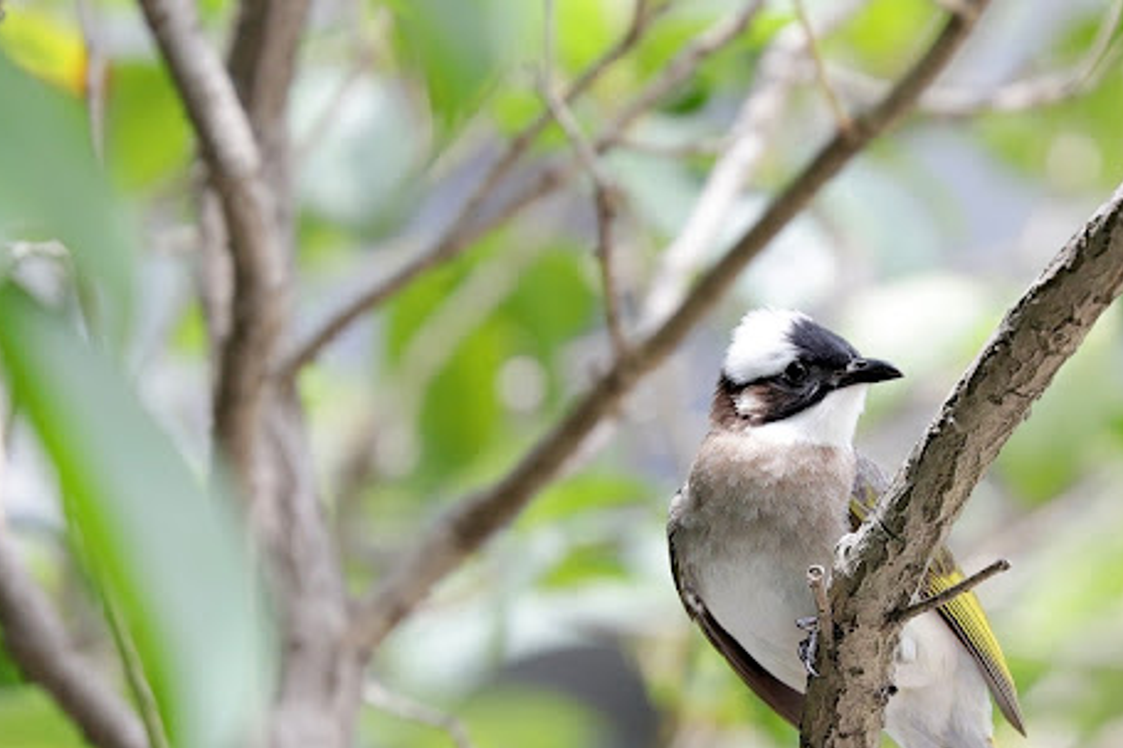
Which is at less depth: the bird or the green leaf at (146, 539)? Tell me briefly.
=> the green leaf
